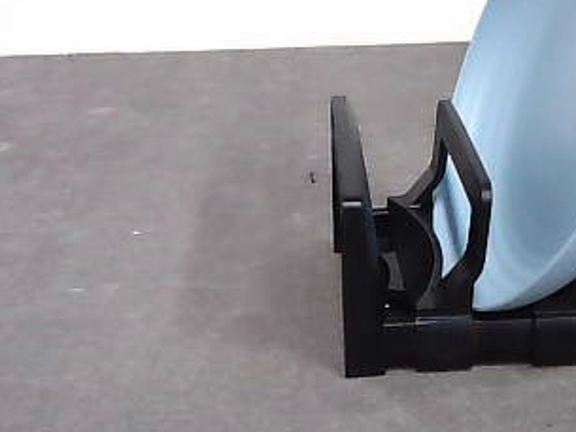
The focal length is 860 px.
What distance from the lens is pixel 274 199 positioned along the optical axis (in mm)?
497

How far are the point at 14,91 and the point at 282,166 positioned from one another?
0.27 m

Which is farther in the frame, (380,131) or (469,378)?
(380,131)

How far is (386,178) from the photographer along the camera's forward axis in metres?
0.52

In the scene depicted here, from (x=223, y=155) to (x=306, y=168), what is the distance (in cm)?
5.9

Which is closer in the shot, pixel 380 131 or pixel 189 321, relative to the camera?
pixel 189 321

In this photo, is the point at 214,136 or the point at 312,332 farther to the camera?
the point at 214,136

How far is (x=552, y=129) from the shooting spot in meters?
0.39

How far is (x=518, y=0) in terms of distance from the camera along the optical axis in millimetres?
419

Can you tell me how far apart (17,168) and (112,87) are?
0.15m

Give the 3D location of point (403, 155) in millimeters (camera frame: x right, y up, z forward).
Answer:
(73, 38, 545)

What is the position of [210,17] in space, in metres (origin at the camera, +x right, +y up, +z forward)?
(-0.065, 0.166, 0.749)

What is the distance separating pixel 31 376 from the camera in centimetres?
35.7

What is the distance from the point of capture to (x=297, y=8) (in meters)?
0.74

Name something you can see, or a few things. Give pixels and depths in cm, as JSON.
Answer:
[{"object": "plate rack", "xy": [361, 257], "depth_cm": 32.6}]

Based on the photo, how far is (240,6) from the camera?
0.74 meters

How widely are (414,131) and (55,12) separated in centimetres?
34.5

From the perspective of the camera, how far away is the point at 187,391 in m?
0.34
